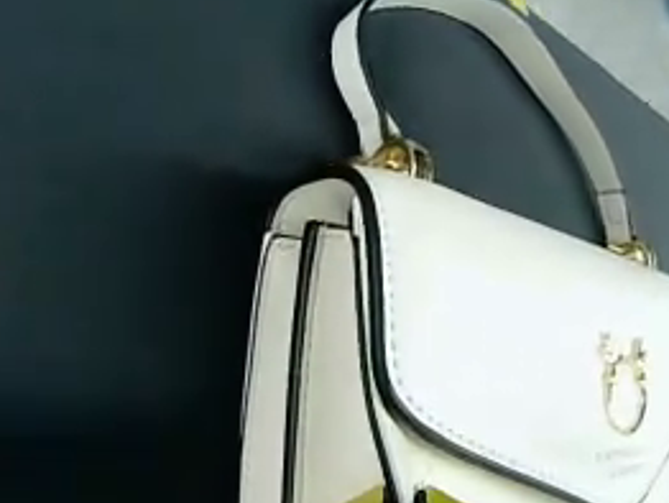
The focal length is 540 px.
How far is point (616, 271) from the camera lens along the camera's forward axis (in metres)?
0.170

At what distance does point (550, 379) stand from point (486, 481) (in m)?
0.033

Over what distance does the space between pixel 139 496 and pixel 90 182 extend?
0.267 ft

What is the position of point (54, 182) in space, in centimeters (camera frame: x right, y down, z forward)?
(-7.1, -1.9, 12.4)

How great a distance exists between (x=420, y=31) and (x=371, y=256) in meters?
0.127

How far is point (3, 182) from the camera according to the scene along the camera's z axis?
0.383 feet

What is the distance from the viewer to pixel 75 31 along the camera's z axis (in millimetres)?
129

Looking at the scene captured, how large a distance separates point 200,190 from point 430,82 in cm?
10.2

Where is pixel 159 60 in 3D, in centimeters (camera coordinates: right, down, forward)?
(-5.1, -5.5, 14.2)

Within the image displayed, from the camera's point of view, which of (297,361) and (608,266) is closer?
(297,361)

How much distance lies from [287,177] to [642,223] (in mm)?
232

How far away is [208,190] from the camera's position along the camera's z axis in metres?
0.147

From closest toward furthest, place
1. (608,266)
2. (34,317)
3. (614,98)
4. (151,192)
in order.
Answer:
(34,317), (151,192), (608,266), (614,98)

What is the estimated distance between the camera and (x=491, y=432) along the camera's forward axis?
115 mm

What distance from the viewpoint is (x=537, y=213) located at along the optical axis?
0.226 metres

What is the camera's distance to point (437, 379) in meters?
0.108

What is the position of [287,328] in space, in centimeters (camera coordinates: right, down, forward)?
(-1.2, 1.8, 13.0)

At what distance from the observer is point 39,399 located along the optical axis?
0.378ft

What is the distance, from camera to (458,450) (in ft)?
0.356

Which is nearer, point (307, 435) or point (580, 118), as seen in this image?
point (307, 435)

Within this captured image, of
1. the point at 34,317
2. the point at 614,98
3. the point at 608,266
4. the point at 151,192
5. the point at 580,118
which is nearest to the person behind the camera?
the point at 34,317

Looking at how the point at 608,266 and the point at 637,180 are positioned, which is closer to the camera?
the point at 608,266

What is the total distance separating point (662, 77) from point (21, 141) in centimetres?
300.1
